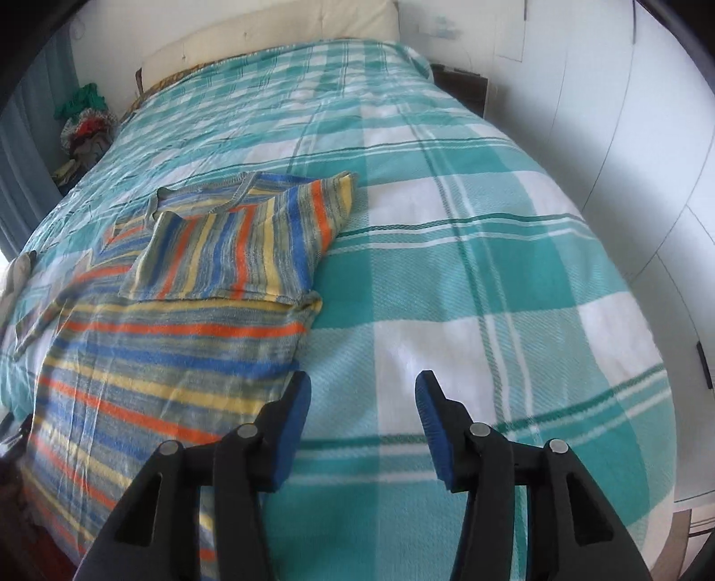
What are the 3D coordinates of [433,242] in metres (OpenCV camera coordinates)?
(0.060, -0.053, 0.219)

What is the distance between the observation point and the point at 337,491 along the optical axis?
0.410 ft

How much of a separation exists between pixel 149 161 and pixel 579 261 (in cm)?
87.6

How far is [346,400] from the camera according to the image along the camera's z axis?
0.157 m

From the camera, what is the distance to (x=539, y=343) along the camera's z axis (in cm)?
16.1

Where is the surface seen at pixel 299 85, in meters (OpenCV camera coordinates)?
(-0.229, -0.813, 0.750)

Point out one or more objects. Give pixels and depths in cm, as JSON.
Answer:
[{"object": "wide bed", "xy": [514, 250], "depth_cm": 20.2}, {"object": "striped knitted sweater", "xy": [147, 357], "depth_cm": 17.4}]

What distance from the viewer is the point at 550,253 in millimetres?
195

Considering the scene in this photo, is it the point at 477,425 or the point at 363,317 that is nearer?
the point at 477,425

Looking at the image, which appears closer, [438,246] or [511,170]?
[438,246]

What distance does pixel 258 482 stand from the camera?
0.201 ft

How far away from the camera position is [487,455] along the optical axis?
65 mm

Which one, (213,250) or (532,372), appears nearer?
(532,372)

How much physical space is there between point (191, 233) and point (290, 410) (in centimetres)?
26.3

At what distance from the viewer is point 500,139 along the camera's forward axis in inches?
11.97

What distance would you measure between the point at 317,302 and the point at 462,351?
106 mm

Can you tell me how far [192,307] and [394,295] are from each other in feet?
0.546

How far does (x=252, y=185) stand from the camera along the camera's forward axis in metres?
0.298
